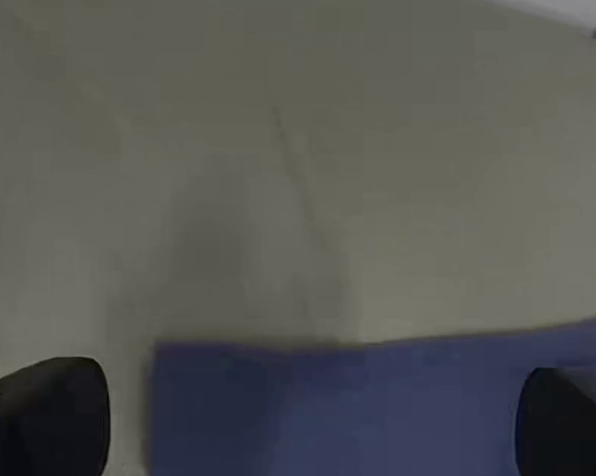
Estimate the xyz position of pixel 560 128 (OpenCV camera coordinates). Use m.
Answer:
(0.334, -0.131, 0.462)

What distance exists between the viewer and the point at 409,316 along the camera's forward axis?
0.272 metres

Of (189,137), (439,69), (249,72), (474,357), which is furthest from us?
(439,69)

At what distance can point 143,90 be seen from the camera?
0.341 meters

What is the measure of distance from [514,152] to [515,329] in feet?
0.695

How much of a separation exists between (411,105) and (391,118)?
4.0 cm

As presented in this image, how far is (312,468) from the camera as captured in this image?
0.210 metres

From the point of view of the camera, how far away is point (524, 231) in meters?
0.338

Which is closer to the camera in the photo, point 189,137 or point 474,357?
point 474,357

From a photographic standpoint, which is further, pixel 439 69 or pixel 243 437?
pixel 439 69

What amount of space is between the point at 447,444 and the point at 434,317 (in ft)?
0.280

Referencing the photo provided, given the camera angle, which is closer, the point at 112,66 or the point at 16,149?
the point at 16,149

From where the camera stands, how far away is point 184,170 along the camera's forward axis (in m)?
0.302

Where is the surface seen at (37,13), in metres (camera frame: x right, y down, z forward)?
(-0.301, -0.243, 0.380)

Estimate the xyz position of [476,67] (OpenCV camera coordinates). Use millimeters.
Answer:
(238, -222, 503)

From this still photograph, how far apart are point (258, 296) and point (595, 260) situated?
310 mm

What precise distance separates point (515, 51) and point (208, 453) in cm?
67.9

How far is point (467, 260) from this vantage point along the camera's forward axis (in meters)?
0.308

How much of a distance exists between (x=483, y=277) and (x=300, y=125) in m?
0.196

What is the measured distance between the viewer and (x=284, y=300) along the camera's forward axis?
26.2cm

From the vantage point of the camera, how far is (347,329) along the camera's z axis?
25.9 centimetres

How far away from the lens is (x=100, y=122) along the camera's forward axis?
0.310 metres

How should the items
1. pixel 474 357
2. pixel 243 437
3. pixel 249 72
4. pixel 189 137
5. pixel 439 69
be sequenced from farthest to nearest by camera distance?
1. pixel 439 69
2. pixel 249 72
3. pixel 189 137
4. pixel 474 357
5. pixel 243 437
